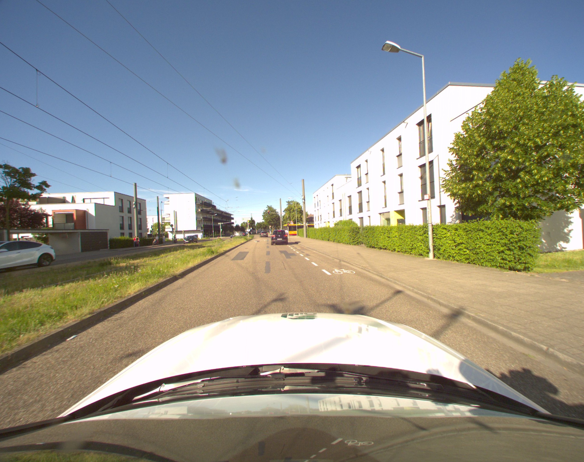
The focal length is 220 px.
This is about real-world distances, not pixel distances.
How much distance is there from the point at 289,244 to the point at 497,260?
18.5 meters

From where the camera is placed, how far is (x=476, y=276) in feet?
18.9

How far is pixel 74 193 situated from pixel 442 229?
49315 millimetres

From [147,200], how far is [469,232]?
52704mm

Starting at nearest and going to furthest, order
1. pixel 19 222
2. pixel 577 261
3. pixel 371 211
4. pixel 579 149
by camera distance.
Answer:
pixel 579 149
pixel 577 261
pixel 371 211
pixel 19 222

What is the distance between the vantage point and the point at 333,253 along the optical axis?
12.8m

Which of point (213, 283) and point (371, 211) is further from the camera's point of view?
point (371, 211)

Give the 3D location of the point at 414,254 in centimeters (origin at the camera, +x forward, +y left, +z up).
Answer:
(1003, -544, -111)

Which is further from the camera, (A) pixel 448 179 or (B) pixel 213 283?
(A) pixel 448 179

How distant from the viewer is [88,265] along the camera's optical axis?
12215 mm

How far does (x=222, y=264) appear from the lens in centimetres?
1000

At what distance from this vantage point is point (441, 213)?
13346 millimetres

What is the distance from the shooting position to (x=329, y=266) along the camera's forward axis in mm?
9009

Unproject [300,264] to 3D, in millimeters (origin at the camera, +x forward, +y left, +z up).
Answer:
(9413, -209, -1487)

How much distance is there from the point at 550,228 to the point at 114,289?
51.8 feet

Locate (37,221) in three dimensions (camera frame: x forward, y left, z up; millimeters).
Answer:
(25540, 30201, 951)

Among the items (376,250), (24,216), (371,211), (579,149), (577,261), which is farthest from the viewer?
(24,216)

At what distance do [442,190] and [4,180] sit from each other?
25977 millimetres

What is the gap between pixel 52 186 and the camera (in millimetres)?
16139

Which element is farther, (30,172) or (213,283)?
(30,172)

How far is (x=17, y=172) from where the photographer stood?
1411cm

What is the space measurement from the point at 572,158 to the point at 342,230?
1430cm

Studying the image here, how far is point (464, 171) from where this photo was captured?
8338 mm
